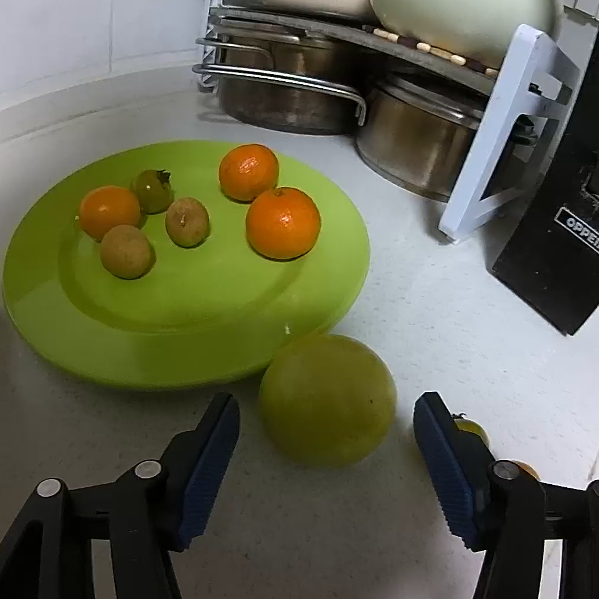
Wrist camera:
what is distance of the green fruit seen at (326, 390) to the camera
Reply in plain English.
Answer:
The green fruit seen at (326, 390) sits about 11.0cm away.
Find the true width of the green fruit seen at (326, 390). Reply in plain English.
Answer:
About 4.5cm across.
